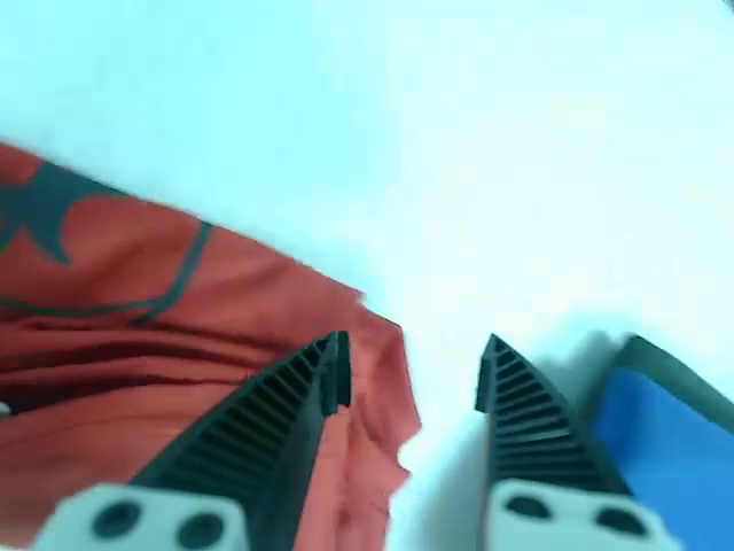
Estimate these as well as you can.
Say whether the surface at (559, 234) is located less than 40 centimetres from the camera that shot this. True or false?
true
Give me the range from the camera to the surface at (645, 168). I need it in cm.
21.0
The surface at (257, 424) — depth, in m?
0.097
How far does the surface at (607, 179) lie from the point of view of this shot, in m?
0.207
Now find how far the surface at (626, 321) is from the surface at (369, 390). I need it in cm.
11.0
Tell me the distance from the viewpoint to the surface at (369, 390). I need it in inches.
7.4
